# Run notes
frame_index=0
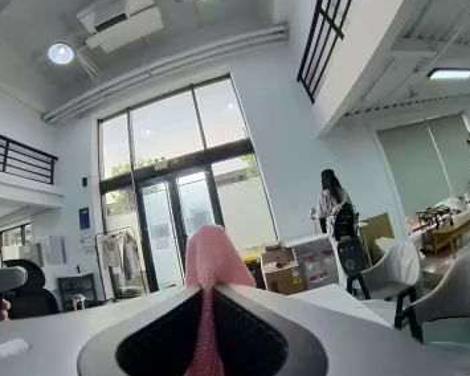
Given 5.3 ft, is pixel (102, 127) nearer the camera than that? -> no
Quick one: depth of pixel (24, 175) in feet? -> about 9.4 ft
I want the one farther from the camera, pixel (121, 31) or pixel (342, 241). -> pixel (121, 31)
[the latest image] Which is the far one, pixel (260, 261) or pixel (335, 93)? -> pixel (260, 261)
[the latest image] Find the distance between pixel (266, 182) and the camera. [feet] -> about 10.7 ft
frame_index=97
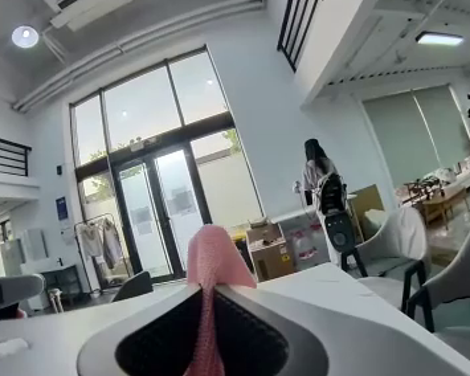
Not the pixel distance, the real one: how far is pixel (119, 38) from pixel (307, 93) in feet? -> about 11.1 ft
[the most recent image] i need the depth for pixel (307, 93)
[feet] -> about 8.8 ft
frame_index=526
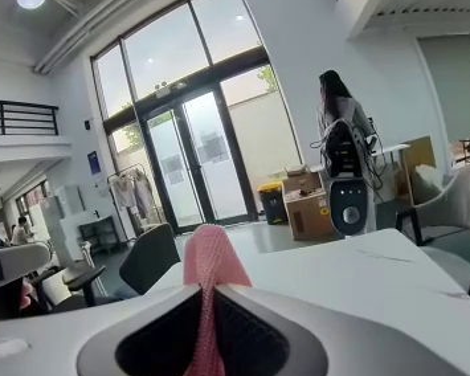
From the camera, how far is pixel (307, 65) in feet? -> about 7.9 ft
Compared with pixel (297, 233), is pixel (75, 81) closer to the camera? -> no
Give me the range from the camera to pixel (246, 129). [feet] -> about 9.8 ft
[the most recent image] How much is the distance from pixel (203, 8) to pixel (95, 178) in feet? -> about 12.1 ft
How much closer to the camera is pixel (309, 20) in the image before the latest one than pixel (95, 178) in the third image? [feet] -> 4.0 ft
